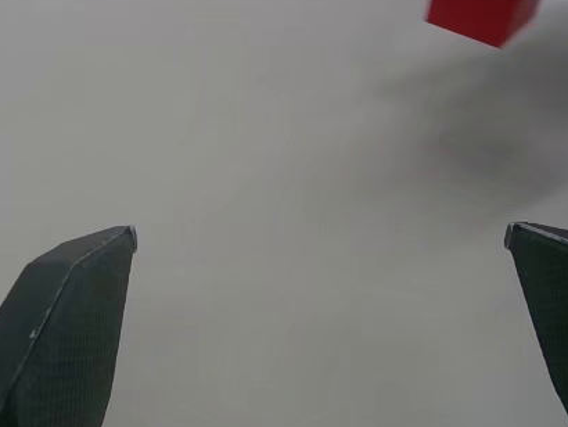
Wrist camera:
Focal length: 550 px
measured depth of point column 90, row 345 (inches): 3
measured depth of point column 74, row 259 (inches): 3
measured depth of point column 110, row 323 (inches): 3
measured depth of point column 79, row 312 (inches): 3
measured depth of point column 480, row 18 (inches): 8
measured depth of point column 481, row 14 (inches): 8
